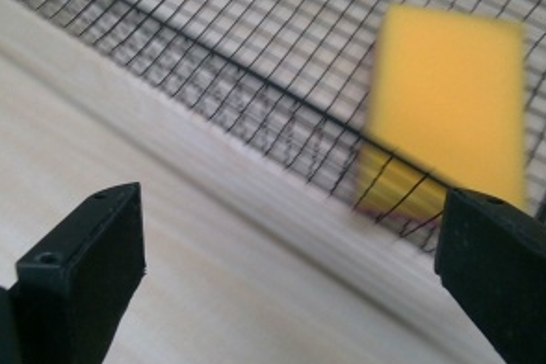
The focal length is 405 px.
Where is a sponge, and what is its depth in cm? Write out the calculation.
Location: (446, 121)
Opposite edges: (368, 113), (522, 113)
Size in the image = 522 - 368 = 154 px
Physical size ≈ 7.3 cm
Distance from the camera = focal length × physical size / size in the image = 405 × 7.3 / 154 = 19.2 cm
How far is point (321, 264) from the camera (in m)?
0.198
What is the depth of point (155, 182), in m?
0.217
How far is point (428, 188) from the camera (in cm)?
17.5
